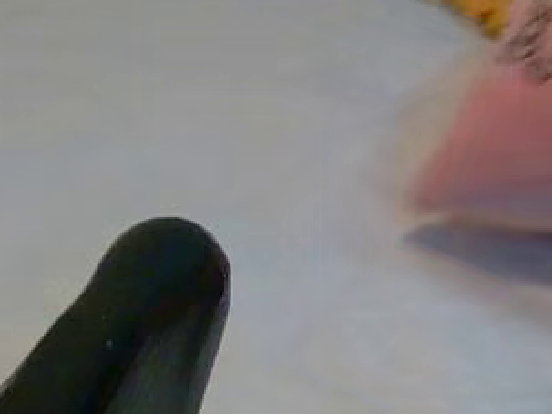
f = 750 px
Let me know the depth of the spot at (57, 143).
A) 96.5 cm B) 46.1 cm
B)
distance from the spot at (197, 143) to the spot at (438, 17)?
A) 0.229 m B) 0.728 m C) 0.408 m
C)
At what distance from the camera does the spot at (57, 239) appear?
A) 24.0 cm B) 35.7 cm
B)
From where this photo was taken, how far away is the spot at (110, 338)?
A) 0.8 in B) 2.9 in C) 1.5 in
B)
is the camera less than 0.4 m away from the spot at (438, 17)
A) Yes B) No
B)
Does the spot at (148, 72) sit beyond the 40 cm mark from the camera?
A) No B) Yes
B)
